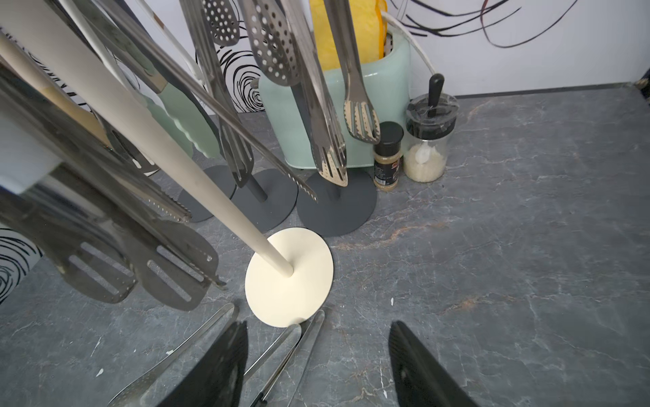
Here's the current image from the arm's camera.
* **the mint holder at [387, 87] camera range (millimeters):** 293
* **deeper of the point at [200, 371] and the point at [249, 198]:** point at [249, 198]
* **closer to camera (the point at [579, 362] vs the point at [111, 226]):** point at [111, 226]
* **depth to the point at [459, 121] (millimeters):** 417
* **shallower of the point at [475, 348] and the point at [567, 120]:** point at [475, 348]
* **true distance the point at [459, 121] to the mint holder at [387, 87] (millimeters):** 211
